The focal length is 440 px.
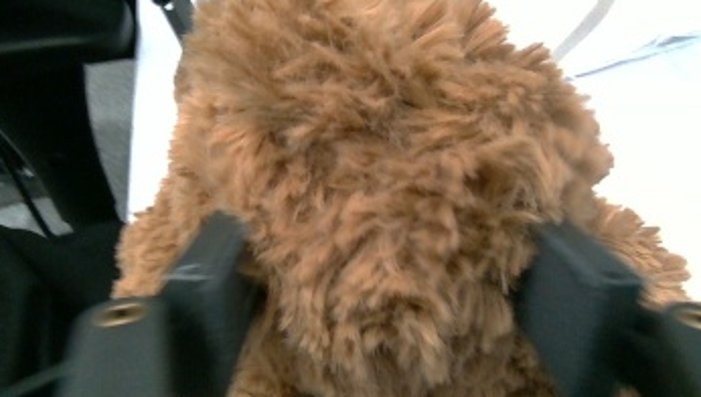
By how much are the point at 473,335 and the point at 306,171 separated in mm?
52

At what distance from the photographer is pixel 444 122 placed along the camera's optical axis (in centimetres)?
9.0

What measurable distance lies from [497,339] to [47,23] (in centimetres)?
41.7

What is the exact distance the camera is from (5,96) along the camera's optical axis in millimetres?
372

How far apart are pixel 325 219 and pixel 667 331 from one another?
60mm

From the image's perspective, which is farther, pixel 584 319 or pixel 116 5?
pixel 116 5

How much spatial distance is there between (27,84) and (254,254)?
39.6cm

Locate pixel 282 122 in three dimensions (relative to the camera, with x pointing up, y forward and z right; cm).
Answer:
(1.6, 9.4, -1.5)

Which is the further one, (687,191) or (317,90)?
(687,191)

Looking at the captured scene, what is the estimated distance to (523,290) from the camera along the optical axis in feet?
0.317

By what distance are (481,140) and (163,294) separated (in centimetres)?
6.7

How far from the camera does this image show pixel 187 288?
0.074 meters

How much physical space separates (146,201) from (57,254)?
122 millimetres

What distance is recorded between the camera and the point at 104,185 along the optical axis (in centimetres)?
49.6

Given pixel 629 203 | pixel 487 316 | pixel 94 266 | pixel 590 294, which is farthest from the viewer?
pixel 94 266

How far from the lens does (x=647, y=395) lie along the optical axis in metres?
0.069

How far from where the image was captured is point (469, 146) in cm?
9.0

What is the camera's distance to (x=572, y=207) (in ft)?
0.318

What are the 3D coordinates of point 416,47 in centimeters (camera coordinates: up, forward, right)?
(3.1, 9.1, 1.4)

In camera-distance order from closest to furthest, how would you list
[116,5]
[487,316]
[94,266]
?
[487,316] < [94,266] < [116,5]

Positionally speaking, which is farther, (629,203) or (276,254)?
(629,203)

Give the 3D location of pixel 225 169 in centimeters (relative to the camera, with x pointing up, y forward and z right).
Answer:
(0.7, 9.7, -2.8)

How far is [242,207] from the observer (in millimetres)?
94
